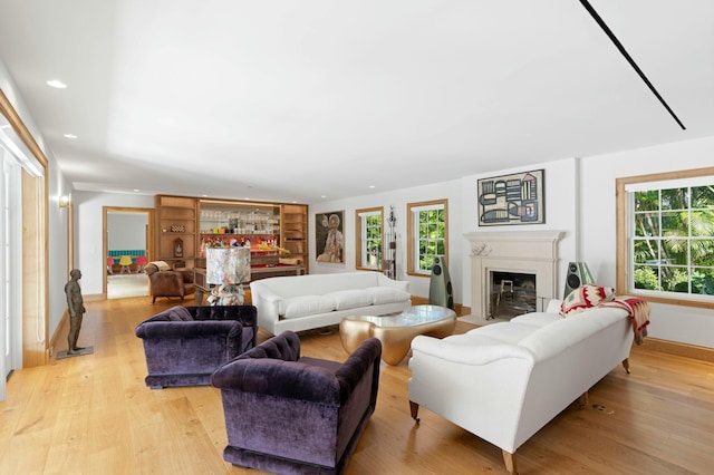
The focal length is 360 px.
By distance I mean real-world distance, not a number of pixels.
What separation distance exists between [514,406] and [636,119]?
2.94m

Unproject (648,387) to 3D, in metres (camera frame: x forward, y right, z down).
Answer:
(3.12, 2.55, 1.31)

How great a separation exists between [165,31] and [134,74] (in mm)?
673

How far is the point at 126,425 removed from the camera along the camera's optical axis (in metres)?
2.46

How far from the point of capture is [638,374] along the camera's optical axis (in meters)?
3.43

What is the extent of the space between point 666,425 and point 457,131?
2.84 m

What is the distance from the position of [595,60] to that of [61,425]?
426 centimetres

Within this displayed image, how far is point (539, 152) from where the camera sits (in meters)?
4.36

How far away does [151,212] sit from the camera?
328 inches

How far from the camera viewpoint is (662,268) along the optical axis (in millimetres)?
4199

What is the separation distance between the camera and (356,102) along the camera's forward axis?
282cm

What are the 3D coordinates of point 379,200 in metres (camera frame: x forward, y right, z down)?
(7.94, 0.51, -0.83)

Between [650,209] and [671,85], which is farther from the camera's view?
[650,209]

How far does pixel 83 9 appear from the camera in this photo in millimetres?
1688

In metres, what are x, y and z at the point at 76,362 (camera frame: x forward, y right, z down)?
(3.71, -2.93, 1.31)

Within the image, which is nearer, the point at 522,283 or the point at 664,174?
the point at 664,174

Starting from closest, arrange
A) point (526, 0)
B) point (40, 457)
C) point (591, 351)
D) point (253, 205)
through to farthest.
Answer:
point (526, 0) < point (40, 457) < point (591, 351) < point (253, 205)

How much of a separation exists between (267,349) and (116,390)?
1.79m

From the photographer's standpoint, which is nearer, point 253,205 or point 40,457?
point 40,457

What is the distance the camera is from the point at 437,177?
6.12m

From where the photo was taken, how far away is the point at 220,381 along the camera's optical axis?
1.93 metres

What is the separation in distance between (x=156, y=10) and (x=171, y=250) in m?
7.67

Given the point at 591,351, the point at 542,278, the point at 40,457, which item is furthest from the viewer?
the point at 542,278
